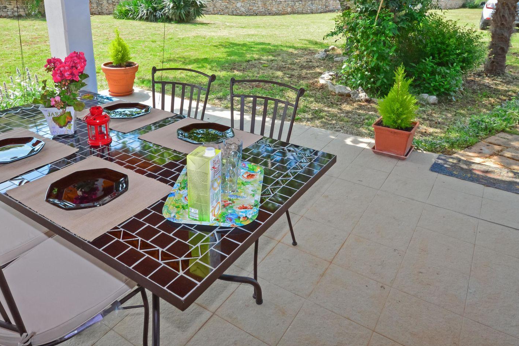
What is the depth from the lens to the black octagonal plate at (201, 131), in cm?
195.0
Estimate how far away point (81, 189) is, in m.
1.437
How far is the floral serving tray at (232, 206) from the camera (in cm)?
137.1
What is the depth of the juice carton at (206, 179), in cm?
123.3
